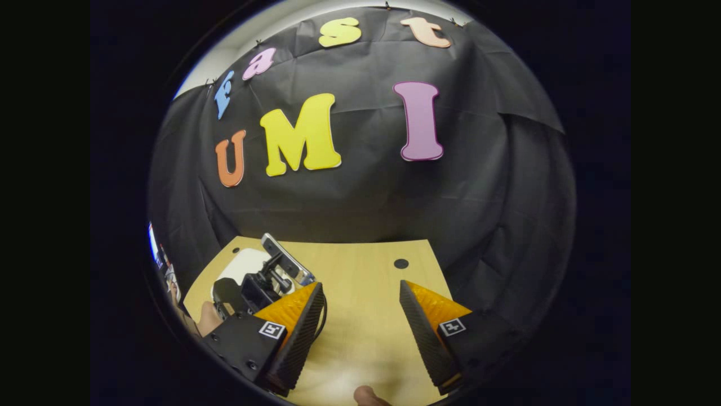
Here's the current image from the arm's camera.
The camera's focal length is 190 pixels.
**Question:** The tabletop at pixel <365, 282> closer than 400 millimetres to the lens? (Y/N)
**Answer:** N

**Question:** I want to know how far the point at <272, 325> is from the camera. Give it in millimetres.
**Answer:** 76 millimetres

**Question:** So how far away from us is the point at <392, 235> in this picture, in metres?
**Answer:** 0.735 metres

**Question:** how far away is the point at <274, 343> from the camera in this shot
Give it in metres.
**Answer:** 0.062 metres

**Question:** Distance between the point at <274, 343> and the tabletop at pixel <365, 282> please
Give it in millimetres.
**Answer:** 539 millimetres

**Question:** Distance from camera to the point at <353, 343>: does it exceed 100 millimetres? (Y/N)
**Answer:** Y

